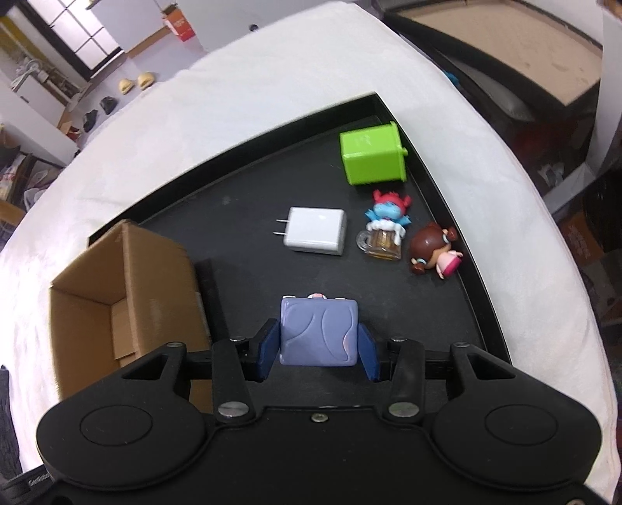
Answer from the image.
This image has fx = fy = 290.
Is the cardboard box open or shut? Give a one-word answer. Open
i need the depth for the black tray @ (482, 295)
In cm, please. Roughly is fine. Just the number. 20
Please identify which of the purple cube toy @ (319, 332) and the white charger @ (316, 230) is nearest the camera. purple cube toy
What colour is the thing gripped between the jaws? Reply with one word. Purple
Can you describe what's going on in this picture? A black gripper holds a small purple object over a black tray with a white charger, a green block-like item and little figurines, beside a cardboard box on a white-covered table.
